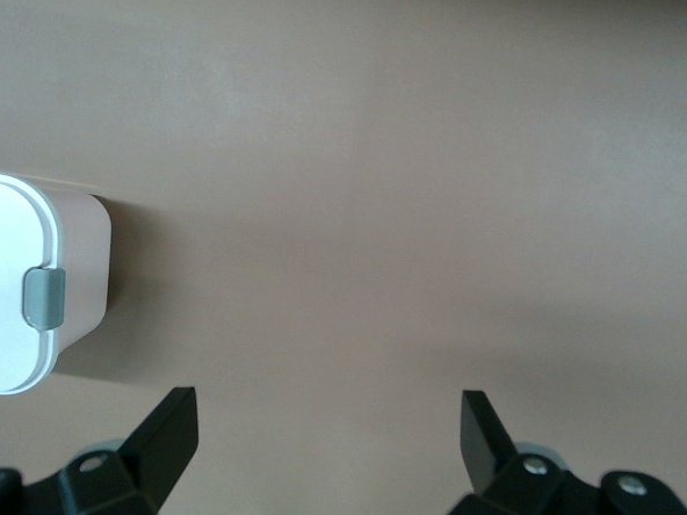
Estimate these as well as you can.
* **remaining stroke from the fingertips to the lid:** 29.3cm
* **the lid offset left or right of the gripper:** left by 33.0cm
